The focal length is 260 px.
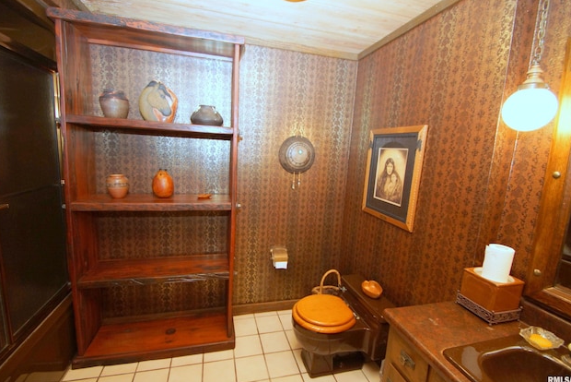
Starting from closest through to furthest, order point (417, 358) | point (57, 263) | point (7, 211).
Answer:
point (417, 358)
point (7, 211)
point (57, 263)

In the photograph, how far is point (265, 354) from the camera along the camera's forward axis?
195 centimetres

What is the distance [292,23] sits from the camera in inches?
71.1

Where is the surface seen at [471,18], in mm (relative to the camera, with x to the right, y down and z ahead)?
(938, -870, 1315)

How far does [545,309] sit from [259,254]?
185 cm

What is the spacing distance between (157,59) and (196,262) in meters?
1.58

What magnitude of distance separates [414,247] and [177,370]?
5.88 feet

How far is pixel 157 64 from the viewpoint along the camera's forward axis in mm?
1927

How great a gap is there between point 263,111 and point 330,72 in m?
0.69

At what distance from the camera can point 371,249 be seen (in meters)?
2.08

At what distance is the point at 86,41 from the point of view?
1.75 metres

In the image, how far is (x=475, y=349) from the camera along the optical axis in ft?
3.15

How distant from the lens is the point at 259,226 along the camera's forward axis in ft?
7.64

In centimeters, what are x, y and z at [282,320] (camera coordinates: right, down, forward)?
(-3, 118, 237)

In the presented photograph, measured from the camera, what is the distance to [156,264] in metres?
2.00

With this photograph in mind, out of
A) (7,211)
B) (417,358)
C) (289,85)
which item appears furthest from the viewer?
(289,85)

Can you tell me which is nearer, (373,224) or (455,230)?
(455,230)

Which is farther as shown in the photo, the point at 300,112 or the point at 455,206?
the point at 300,112

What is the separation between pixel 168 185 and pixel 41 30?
113 cm

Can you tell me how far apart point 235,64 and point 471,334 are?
1878 millimetres

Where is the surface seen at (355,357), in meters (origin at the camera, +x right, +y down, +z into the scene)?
(0.50, 1.21, 1.90)

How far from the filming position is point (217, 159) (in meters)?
2.12
